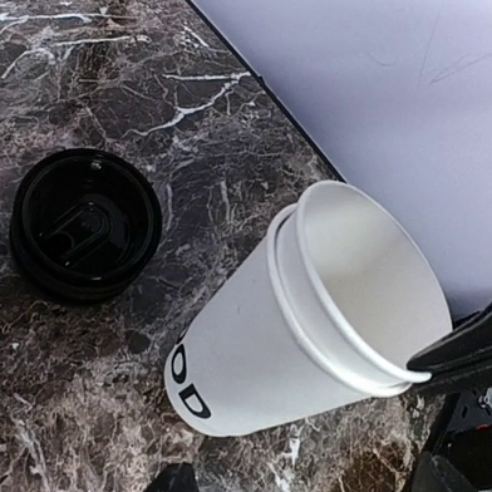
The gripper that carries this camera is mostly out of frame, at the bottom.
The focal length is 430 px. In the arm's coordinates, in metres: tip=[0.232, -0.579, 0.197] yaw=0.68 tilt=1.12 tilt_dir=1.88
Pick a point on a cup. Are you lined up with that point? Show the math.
Cup: at (320, 320)
Going straight down, the gripper lands at: (122, 483)
Error right in the image: about 0.013 m
Error up in the image: about 0.050 m
Image right, in the arm's axes = (cos(yaw), sin(yaw)) = (cos(0.68), sin(0.68)) = (0.778, 0.629)
Image up, in the arm's axes = (-sin(yaw), cos(yaw)) = (-0.629, 0.778)
Move = error right * image right + error up * image up = 0.013 * (0.778, 0.629) + 0.050 * (-0.629, 0.778) = (-0.021, 0.047) m
Target = tip + move = (0.232, -0.579) + (-0.021, 0.047) = (0.211, -0.532) m
Length of the move = sqrt((-0.021)^2 + 0.047^2) = 0.051 m
Lined up (within 0.02 m)? 0.051 >= 0.02, so no
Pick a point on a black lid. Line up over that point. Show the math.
Black lid: at (85, 230)
Going straight down, the gripper lands at: (122, 483)
Error right in the image: about -0.055 m
Error up in the image: about 0.136 m
Image right, in the arm's axes = (cos(yaw), sin(yaw)) = (cos(0.68), sin(0.68)) = (0.778, 0.629)
Image up, in the arm's axes = (-sin(yaw), cos(yaw)) = (-0.629, 0.778)
Move = error right * image right + error up * image up = -0.055 * (0.778, 0.629) + 0.136 * (-0.629, 0.778) = (-0.128, 0.071) m
Target = tip + move = (0.232, -0.579) + (-0.128, 0.071) = (0.104, -0.508) m
Length of the move = sqrt((-0.128)^2 + 0.071^2) = 0.146 m
Lined up before moving (within 0.02 m)? 0.146 >= 0.02, so no
